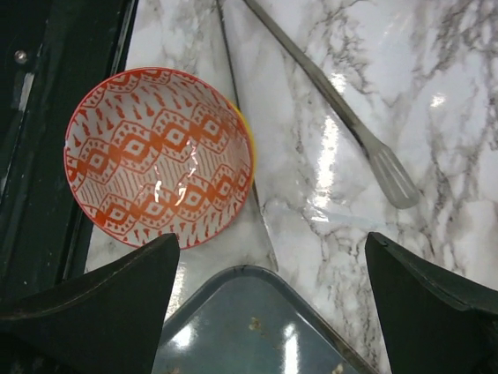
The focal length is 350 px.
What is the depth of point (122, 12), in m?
0.33
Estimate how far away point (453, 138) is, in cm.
32.0
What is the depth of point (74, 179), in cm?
21.6
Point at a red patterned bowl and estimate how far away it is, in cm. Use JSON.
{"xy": [159, 150], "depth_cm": 26.1}
